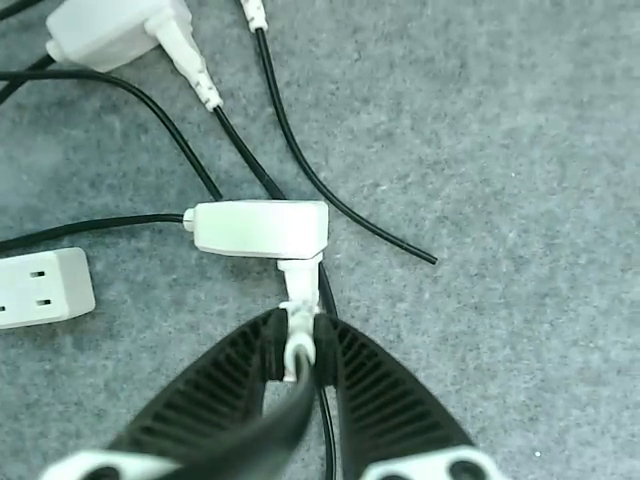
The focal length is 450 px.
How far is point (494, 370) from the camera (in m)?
0.193
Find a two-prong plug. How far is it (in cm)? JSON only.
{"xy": [263, 227], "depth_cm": 16.6}
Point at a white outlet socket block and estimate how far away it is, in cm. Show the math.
Pixel: (39, 289)
Edge pixels: (37, 253), (49, 322)
Span in the image = √((49 - 37)² + (322 - 253)²) = 70 px
Real span ≈ 2.8 cm
Distance = focal length · real span / span in the image = 450 · 2.8 / 70 = 18.0 cm
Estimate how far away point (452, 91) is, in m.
0.188
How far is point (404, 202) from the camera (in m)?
0.192
